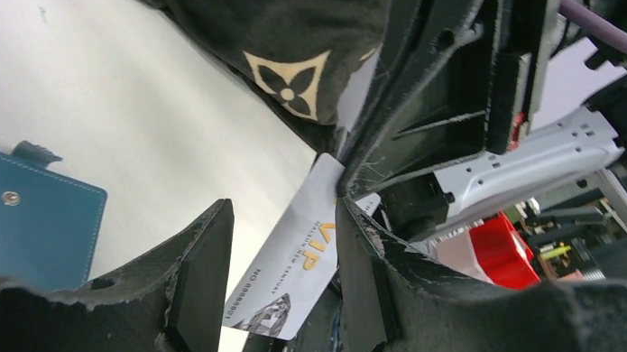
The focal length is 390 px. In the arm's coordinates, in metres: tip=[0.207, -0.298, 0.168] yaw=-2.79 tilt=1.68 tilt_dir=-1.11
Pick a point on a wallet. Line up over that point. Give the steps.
Wallet: at (2, 218)
Spot straight below the gripper: (78, 334)
Offset right in the picture ≈ -0.068 m
Offset up in the picture ≈ 0.033 m
Picture right, in the arm's axes = (cos(yaw), sin(yaw)) = (cos(-2.79), sin(-2.79)) = (-0.939, -0.344)
Picture up, in the arm's axes = (-sin(yaw), cos(yaw)) = (0.344, -0.939)
Move = offset right × picture right + offset up × picture up = -0.068 × (-0.939, -0.344) + 0.033 × (0.344, -0.939) = (0.075, -0.008) m
Goal = tip + move = (0.207, -0.298) + (0.075, -0.008) = (0.282, -0.306) m
Length of the move = √(0.075² + (-0.008)²) = 0.075 m
Lined up already (within 0.02 m)? 0.075 ≥ 0.02, so no
